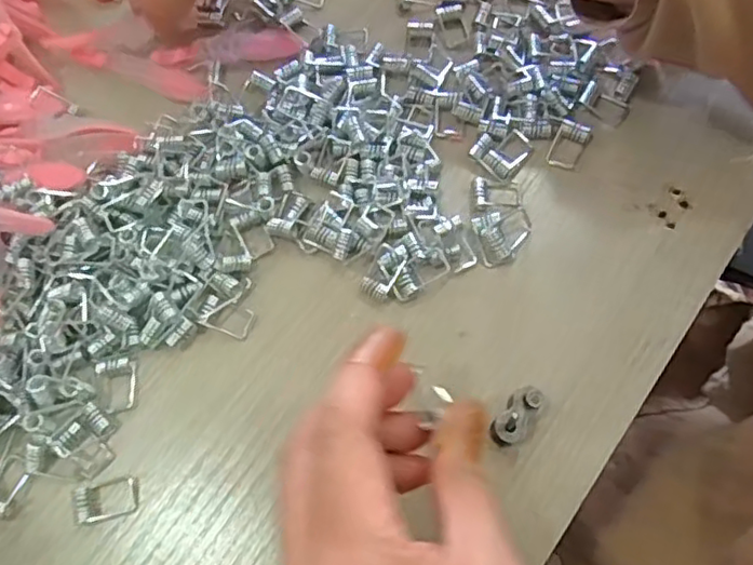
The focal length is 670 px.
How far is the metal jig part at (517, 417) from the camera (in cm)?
26.3
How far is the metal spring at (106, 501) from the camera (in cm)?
26.1
